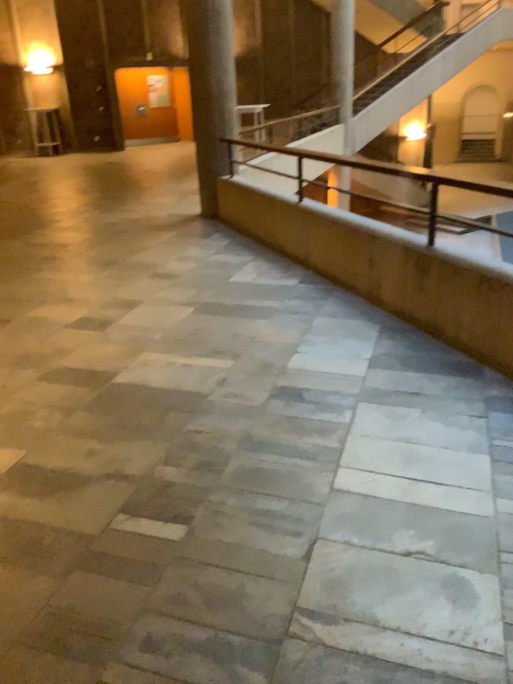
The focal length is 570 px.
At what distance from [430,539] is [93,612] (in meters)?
1.13

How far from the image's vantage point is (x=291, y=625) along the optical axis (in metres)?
1.67

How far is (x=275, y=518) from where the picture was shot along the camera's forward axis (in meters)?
2.09

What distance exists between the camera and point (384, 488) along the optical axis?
2.21m

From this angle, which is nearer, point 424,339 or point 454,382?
point 454,382

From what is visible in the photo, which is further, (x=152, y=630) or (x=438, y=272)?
(x=438, y=272)

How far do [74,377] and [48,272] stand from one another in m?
2.13

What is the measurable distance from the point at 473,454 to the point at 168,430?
1.35 m

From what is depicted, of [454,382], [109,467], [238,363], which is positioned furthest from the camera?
[238,363]

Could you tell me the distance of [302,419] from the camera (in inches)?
106

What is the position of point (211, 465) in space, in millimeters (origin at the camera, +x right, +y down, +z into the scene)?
(-187, 551, 2395)

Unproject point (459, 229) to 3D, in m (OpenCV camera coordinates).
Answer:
(1.24, -0.64, 3.45)

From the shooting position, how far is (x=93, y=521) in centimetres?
211

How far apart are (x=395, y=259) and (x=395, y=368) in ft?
3.42

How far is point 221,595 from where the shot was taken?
5.82 ft

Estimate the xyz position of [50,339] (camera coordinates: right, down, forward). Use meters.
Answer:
(-1.33, 0.03, 3.69)

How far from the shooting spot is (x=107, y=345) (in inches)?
141

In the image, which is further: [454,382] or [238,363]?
[238,363]

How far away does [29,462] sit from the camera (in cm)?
246

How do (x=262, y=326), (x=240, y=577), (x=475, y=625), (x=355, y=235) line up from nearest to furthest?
(x=475, y=625) → (x=240, y=577) → (x=262, y=326) → (x=355, y=235)

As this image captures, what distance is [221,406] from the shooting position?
9.28 feet

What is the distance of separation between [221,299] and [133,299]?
0.68 metres

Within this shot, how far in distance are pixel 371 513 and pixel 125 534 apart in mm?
898
